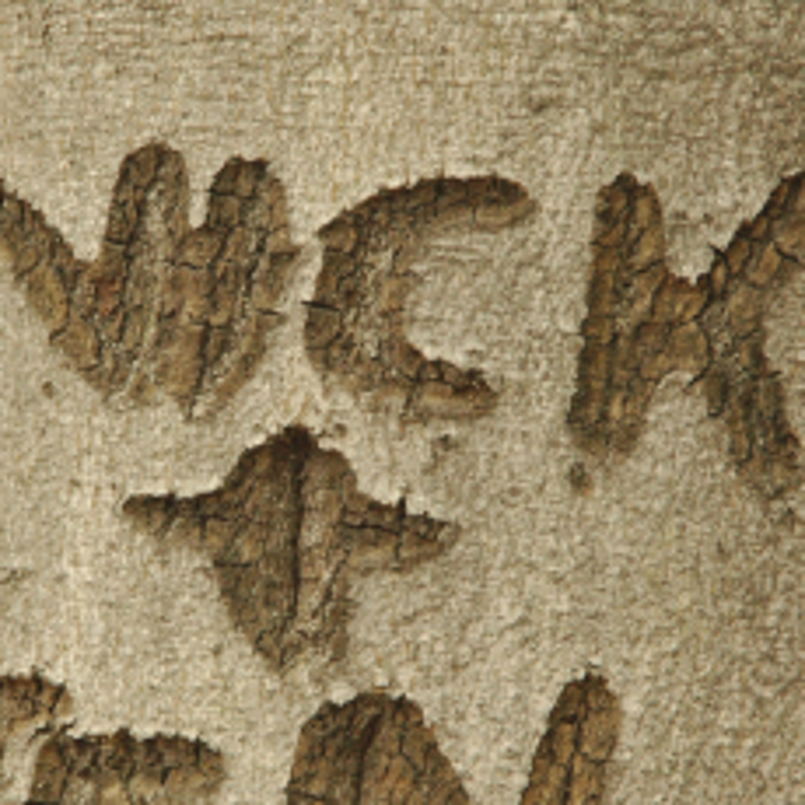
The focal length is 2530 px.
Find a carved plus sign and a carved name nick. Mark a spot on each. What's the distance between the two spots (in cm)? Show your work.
Carved plus sign: pixel (292, 540), depth ~ 66.5 cm
Carved name nick: pixel (351, 306), depth ~ 66.7 cm
Difference in the image plane ~ 6.4 cm
Depth difference = 66.7 - 66.5 = 0.2 cm
Straight-line distance = sqrt(difference in the image plane**2 + depth difference**2) = sqrt(6.4**2 + 0.2**2) = 6.4 cm
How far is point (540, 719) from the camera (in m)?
0.65
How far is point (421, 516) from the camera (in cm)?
65.6
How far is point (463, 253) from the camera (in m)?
0.66
